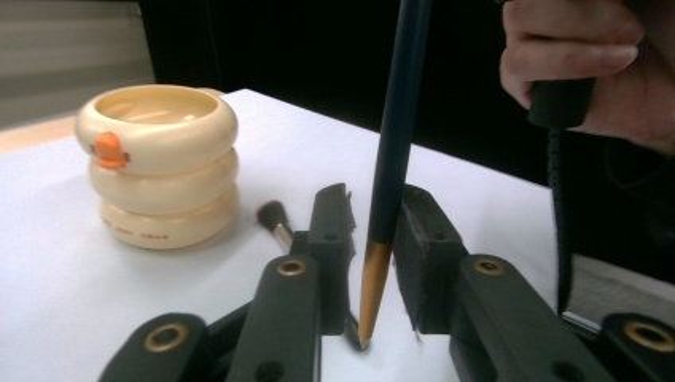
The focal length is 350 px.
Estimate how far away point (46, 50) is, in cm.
125.6
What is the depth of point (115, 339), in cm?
19.5
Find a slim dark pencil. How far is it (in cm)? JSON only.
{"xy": [397, 129], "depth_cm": 8.4}
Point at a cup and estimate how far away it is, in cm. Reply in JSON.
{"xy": [155, 131], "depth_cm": 20.8}
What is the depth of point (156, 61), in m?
1.272
